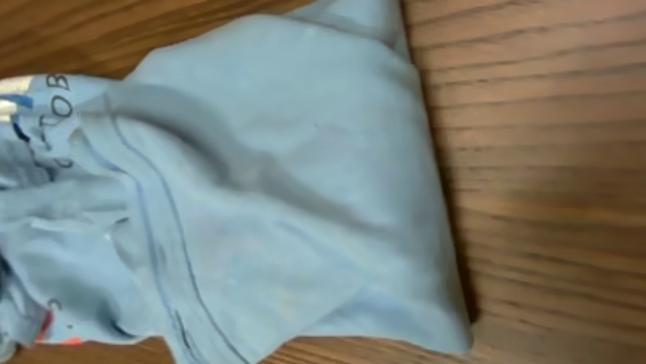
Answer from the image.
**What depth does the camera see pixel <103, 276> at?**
Maybe 30.7 centimeters.

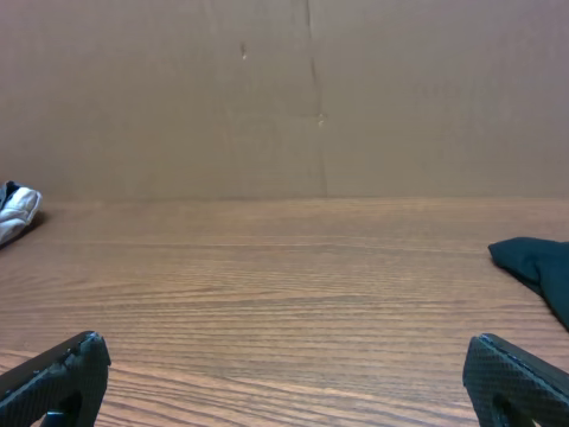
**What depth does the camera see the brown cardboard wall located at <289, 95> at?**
Maybe 57.4 centimeters.

